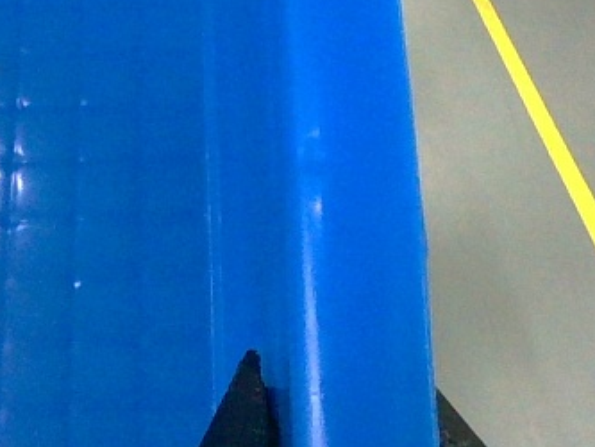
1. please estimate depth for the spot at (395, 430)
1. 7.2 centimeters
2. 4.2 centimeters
1.
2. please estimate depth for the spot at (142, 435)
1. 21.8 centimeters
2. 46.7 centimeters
1.
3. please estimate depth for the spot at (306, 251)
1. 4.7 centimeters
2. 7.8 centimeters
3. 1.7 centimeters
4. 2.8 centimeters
2.
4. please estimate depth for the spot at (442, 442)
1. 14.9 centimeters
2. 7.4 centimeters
2.
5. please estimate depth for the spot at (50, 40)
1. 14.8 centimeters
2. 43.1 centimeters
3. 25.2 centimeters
3.
